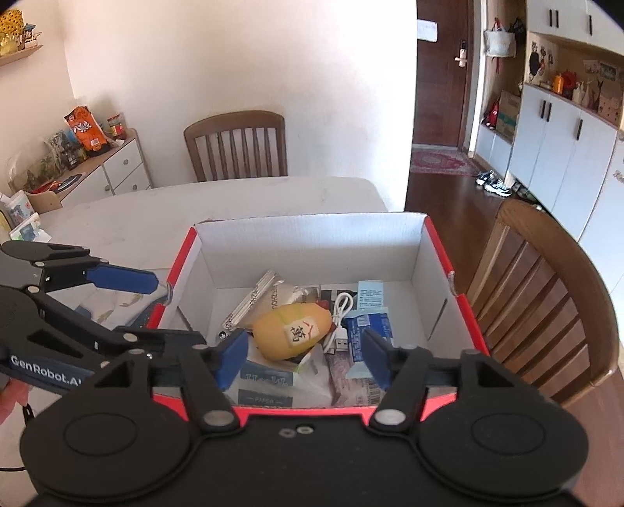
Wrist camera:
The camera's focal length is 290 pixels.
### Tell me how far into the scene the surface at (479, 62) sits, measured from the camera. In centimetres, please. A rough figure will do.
185 centimetres

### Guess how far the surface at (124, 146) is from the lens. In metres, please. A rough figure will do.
1.06 metres

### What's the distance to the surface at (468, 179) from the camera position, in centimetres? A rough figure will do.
222 centimetres

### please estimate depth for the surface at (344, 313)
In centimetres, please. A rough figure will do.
31 centimetres

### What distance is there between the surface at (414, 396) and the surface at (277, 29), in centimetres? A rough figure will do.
126 centimetres

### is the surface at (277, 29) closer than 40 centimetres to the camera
no

